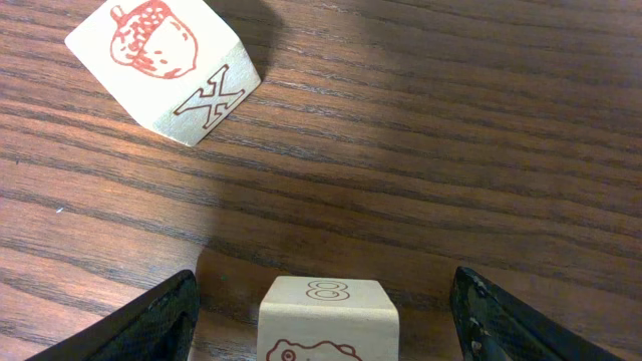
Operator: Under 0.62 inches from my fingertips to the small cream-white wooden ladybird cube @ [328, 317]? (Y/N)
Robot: N
